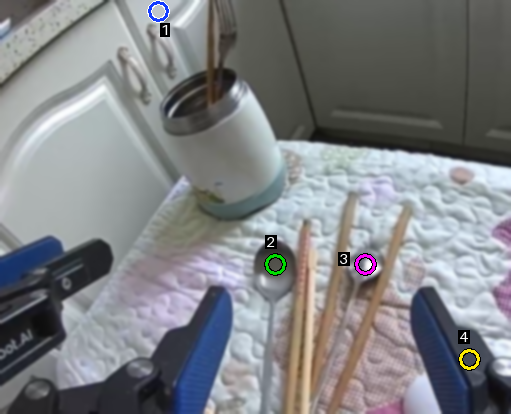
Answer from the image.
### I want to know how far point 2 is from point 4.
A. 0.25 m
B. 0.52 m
A.

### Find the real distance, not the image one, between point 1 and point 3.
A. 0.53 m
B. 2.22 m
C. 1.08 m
A.

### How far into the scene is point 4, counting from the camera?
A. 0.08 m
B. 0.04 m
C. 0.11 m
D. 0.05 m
A.

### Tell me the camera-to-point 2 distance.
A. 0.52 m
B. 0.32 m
B.

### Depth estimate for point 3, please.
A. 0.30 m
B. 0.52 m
A.

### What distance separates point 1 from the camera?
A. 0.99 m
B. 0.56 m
B.

